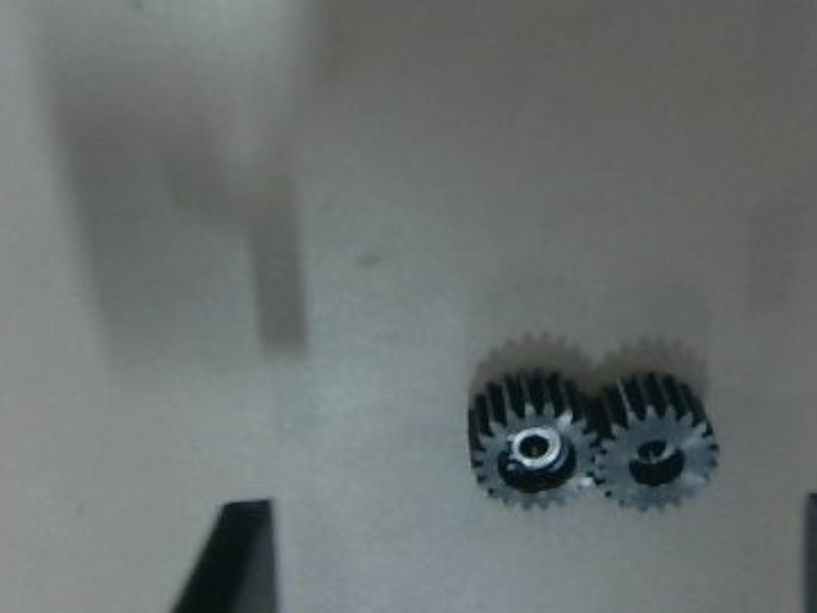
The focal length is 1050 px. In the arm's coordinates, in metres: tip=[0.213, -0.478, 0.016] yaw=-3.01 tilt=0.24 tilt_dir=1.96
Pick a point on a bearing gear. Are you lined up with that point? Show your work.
Bearing gear: pixel (532, 476)
Spot straight below the gripper: (522, 467)
Gap right in the picture: about 0.002 m
Gap up in the picture: about -0.002 m
Picture right, in the arm's axes = (cos(yaw), sin(yaw)) = (cos(-3.01), sin(-3.01)) = (-0.991, -0.131)
Picture up, in the arm's axes = (-sin(yaw), cos(yaw)) = (0.131, -0.991)
Move = gap right * picture right + gap up * picture up = 0.002 * (-0.991, -0.131) + (-0.002) * (0.131, -0.991) = (-0.002, 0.002) m
New position = tip + move = (0.213, -0.478) + (-0.002, 0.002) = (0.211, -0.476) m
Length of the move = sqrt((-0.002)^2 + 0.002^2) = 0.003 m
Lined up (within 0.02 m)? 0.003 < 0.02, so yes
